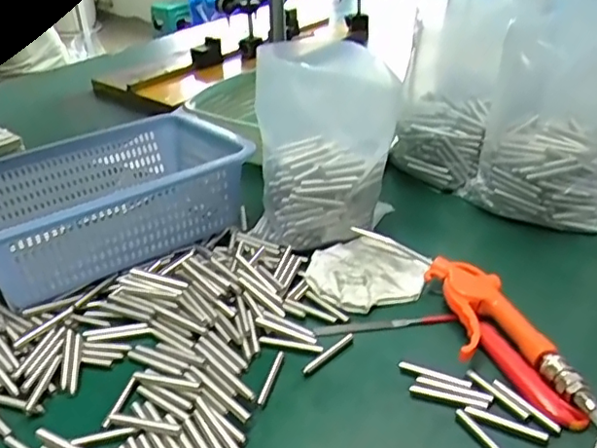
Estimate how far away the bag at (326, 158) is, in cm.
60.2
